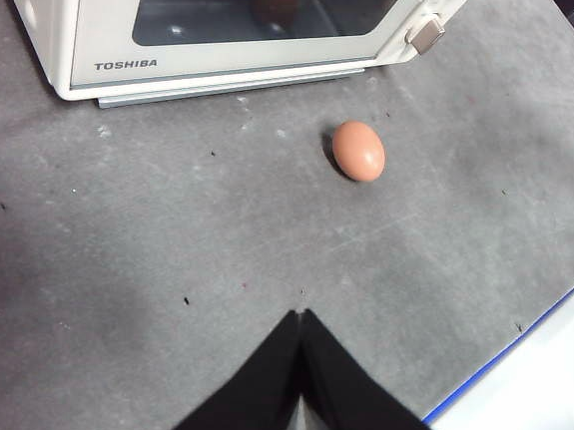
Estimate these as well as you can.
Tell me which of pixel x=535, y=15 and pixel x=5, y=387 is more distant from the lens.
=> pixel x=535, y=15
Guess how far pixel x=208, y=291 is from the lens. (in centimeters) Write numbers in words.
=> thirty-one centimetres
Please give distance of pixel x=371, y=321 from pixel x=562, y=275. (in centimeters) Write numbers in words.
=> twenty-eight centimetres
